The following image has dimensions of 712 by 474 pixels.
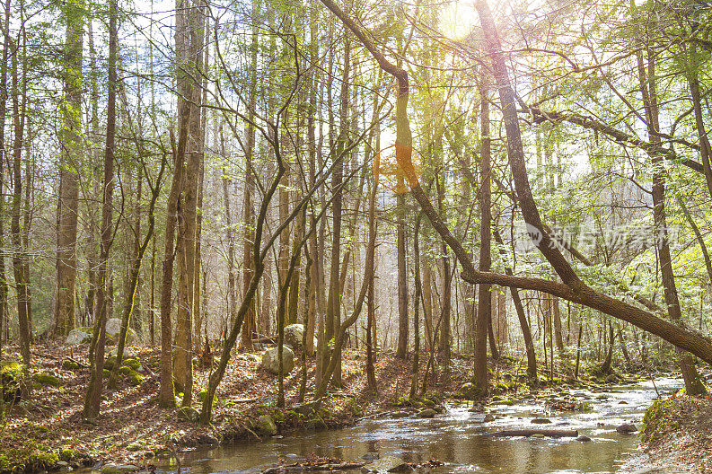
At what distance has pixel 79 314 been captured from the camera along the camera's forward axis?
70.5ft

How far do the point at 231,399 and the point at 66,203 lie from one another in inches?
317

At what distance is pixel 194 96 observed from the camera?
11.3 meters

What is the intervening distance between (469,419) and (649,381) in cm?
1128

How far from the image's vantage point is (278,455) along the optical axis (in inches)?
342

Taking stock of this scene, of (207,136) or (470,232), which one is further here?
(207,136)

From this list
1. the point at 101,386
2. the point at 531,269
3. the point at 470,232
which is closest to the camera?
the point at 101,386

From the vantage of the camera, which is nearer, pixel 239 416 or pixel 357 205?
pixel 239 416

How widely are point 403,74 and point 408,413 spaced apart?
8.78 metres

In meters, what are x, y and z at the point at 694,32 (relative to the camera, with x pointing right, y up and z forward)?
(4.00, 2.42, 6.17)

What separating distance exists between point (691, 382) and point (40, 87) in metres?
13.4

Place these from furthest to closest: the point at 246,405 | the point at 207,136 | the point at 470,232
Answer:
the point at 207,136, the point at 470,232, the point at 246,405

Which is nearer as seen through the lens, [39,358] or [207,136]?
[39,358]

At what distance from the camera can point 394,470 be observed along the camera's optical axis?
7441 mm

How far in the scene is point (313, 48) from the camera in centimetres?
1196

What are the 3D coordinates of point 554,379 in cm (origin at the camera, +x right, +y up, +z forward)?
(719, -516, 1892)

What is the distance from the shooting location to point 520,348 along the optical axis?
27.9 m

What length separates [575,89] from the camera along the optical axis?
7.59 metres

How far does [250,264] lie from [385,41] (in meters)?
10.1

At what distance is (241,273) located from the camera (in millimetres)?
22935

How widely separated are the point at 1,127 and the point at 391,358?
15.2 metres

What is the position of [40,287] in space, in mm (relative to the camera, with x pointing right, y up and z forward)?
(-11441, -1841, 18930)

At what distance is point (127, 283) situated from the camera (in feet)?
50.2
